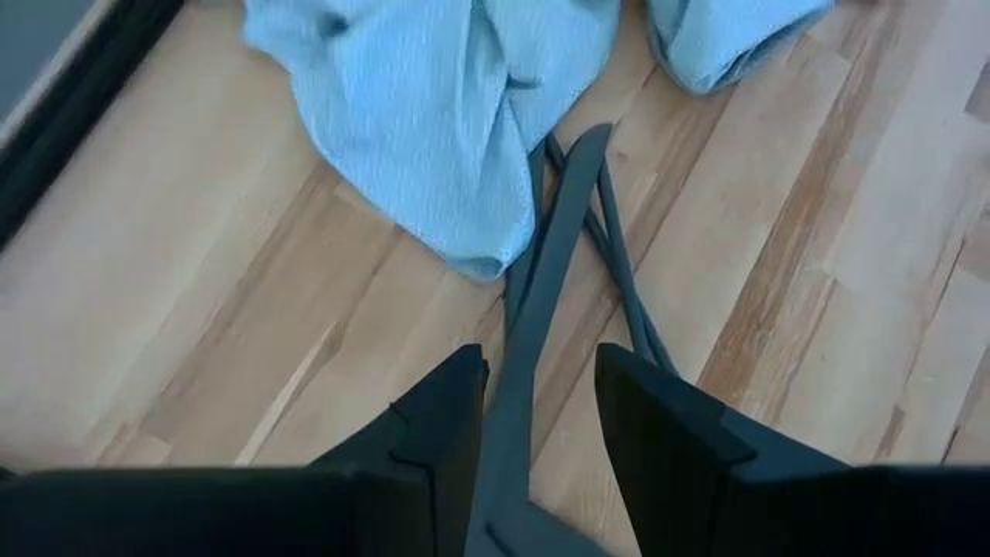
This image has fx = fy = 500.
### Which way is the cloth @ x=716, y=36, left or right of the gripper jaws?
Right

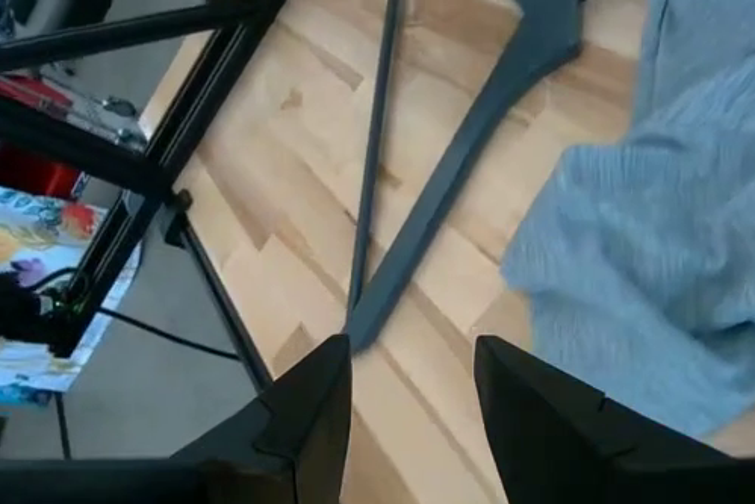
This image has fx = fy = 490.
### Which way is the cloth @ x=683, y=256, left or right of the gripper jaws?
Right

